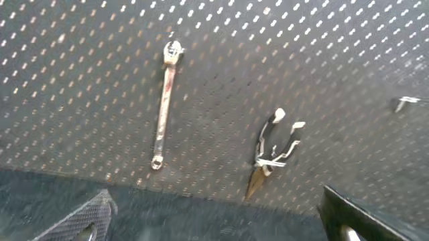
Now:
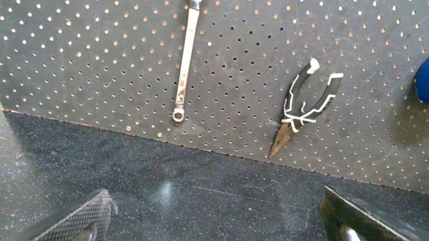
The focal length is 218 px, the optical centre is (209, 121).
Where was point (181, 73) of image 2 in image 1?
[159, 124]
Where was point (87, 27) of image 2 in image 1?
[70, 85]
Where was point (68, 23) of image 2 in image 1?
[52, 82]
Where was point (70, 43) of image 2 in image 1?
[52, 99]
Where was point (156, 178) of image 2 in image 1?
[135, 228]
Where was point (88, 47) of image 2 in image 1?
[70, 102]
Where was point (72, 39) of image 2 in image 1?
[55, 95]
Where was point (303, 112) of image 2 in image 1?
[273, 156]
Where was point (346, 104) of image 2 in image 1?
[310, 148]
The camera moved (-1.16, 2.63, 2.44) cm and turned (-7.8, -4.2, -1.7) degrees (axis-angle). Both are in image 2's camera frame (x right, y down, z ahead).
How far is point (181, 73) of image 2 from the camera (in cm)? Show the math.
Same point in image 1: (159, 124)
Lens distortion: small
Without the rotation = (159, 124) rotated by (7.8, 4.2, 1.7) degrees = (176, 93)
Parallax in y = 93 - 73 = 20 px
Pixels from centre = 93 - 121 = -28 px
Depth = (focal length * move down - pixels from centre * move ahead) / parallax = (218 * 2.63 - (-28) * 2.44) / 20 = (573.34 - (-68.32)) / 20 = 641.66 / 20 = 32.1 cm
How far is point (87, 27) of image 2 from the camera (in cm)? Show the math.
Same point in image 1: (70, 85)
Lens distortion: small
Without the rotation = (70, 85) rotated by (7.8, 4.2, 1.7) degrees = (89, 52)
Parallax in y = 52 - 27 = 25 px
Pixels from centre = 52 - 121 = -69 px
Depth = (focal length * move down - pixels from centre * move ahead) / parallax = (218 * 2.63 - (-69) * 2.44) / 25 = (573.34 - (-168.36)) / 25 = 741.7 / 25 = 29.7 cm
